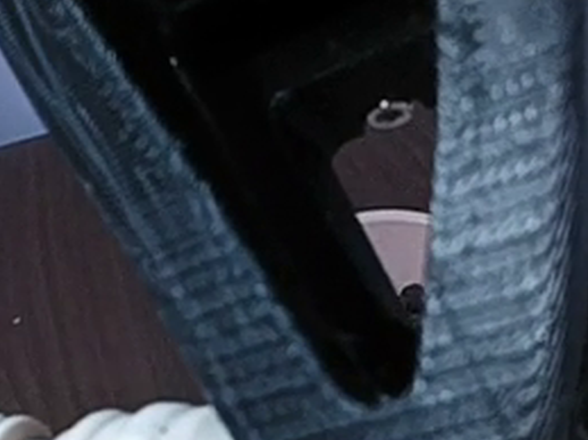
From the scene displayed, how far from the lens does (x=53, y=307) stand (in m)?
0.469

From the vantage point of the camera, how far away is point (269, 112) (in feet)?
0.306

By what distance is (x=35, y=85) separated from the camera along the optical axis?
6.5cm

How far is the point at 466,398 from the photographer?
0.047 metres

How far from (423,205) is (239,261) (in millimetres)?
478

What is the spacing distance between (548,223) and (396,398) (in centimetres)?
1.6

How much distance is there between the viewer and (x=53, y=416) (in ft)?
1.333

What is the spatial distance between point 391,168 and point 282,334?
511 mm

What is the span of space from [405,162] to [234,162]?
1.658 feet

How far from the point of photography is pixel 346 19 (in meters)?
0.092

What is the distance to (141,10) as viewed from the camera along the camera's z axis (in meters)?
0.073

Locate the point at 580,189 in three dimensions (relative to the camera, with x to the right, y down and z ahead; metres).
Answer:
(0.018, -0.002, 0.047)

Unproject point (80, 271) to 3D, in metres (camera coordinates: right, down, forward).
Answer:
(-0.140, 0.032, 0.493)

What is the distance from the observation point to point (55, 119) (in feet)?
0.212

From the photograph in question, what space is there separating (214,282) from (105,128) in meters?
0.016

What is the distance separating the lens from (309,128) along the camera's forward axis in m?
0.101

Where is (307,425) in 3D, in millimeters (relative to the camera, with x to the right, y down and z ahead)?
(1, 14, 52)
